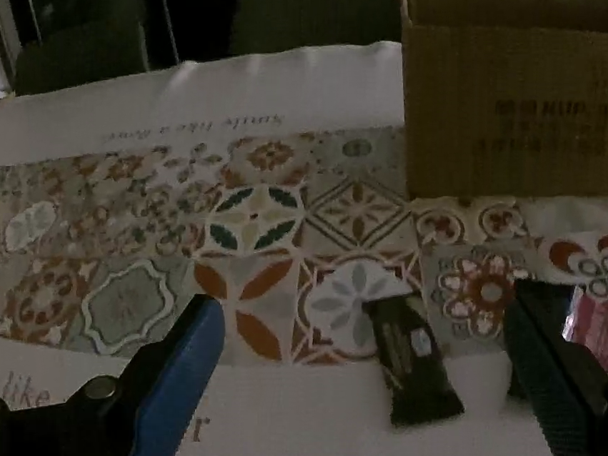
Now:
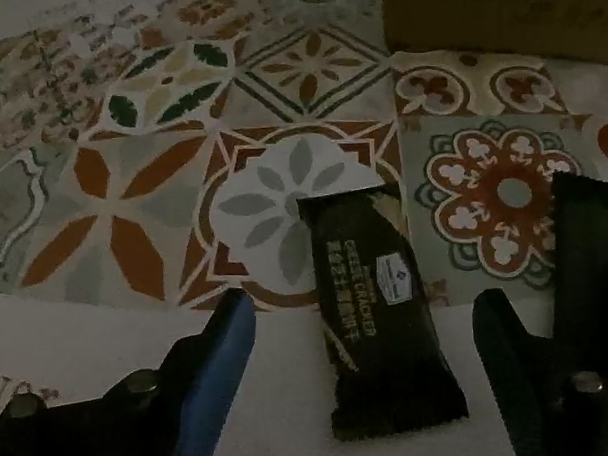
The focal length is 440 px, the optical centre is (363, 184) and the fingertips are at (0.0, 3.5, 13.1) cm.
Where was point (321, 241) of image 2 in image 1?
[377, 324]
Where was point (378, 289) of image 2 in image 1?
[412, 348]
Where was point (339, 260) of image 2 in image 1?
[389, 334]
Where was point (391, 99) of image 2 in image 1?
[413, 235]
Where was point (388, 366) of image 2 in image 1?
[419, 388]
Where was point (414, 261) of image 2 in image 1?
[431, 333]
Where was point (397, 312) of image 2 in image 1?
[424, 361]
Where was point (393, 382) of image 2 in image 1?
[422, 396]
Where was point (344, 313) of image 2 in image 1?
[394, 363]
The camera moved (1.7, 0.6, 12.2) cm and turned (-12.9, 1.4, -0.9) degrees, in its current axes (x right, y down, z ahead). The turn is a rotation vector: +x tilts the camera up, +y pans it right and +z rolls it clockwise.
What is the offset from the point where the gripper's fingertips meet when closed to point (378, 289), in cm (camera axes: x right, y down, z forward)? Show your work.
In image 1: (412, 348)
Lens distortion: too large to triangulate
Depth by eye ≈ 14.0 cm
Right of the camera = (x - centre x) · depth / focal length = (378 - 363) · 14.0 / 440 = 0.5 cm
Down from the camera = (y - centre y) · depth / focal length = (289 - 184) · 14.0 / 440 = 3.3 cm
From the fingertips = (right, down, depth) - fingertips = (0.5, 3.3, 14.0) - (0.0, 3.5, 13.1) = (0.5, -0.2, 0.9) cm
Would closing now pinch that exact spot? maybe
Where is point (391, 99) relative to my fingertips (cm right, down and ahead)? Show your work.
In image 1: (413, 235)
Lens distortion: small
With the camera's turn undone = (413, 235) rotated by (12.9, -1.4, 0.9) degrees = (402, 136)
Parallax in y = 136 - 99 = 37 px
Pixels from centre = 136 - 184 = -48 px
Depth = (focal length · move down - pixels from centre · move ahead) / parallax = (440 · 0.6 - (-48) · 12.2) / 37 = (264 - (-585.6)) / 37 = 849.6 / 37 = 23.0 cm
Right of the camera = (x - centre x) · depth / focal length = (391 - 363) · 23.0 / 440 = 1.5 cm
Down from the camera = (y - centre y) · depth / focal length = (99 - 184) · 23.0 / 440 = -4.4 cm
From the fingertips = (right, down, depth) - fingertips = (1.5, -4.4, 23.0) - (0.0, 3.5, 13.1) = (1.5, -7.9, 9.9) cm
Would closing now pinch that exact spot? no
